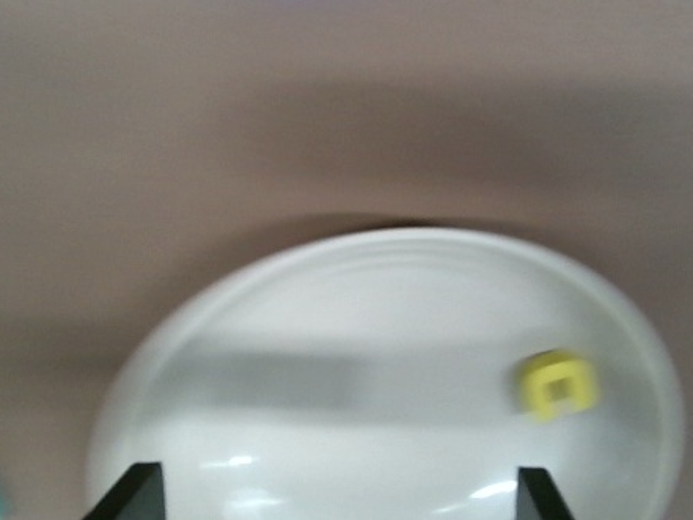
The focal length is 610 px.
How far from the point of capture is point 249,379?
0.217 m

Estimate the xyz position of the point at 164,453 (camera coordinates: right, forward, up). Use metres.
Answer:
(-0.063, 0.216, -0.067)

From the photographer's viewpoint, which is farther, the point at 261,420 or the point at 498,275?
the point at 261,420

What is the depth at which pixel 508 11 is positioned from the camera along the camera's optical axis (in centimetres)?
17.8

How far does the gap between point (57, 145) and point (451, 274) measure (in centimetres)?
12.9

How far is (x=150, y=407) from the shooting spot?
19.9cm

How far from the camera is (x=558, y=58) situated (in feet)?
0.601

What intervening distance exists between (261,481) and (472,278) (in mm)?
112

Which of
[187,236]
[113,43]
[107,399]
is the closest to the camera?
[113,43]

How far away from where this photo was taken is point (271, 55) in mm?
180

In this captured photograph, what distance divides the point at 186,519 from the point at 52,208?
0.122 m

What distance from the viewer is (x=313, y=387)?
220 mm

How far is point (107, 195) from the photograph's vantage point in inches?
7.65

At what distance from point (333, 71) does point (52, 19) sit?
0.080 m

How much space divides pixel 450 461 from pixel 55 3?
0.663ft

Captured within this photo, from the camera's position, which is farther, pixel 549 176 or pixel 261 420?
pixel 261 420

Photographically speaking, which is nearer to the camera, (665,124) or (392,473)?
(665,124)

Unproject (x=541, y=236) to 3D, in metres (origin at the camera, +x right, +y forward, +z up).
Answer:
(0.067, 0.205, 0.008)

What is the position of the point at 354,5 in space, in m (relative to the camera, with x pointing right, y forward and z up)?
(0.002, 0.176, 0.074)

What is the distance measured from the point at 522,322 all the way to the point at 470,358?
0.075ft

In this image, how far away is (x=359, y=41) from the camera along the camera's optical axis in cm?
18.0

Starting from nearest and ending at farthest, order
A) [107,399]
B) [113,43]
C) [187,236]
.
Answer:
[113,43], [187,236], [107,399]

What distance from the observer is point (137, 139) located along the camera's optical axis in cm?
18.8
